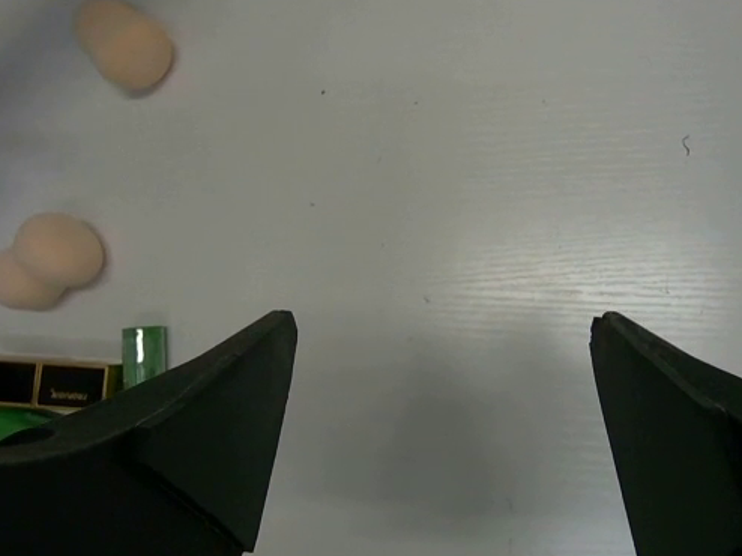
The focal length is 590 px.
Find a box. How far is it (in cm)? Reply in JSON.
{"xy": [53, 383], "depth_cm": 28.3}
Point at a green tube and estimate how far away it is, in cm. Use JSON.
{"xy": [143, 343], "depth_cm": 28.8}
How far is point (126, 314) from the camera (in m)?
0.31
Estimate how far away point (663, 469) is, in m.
0.10
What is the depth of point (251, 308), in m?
0.30
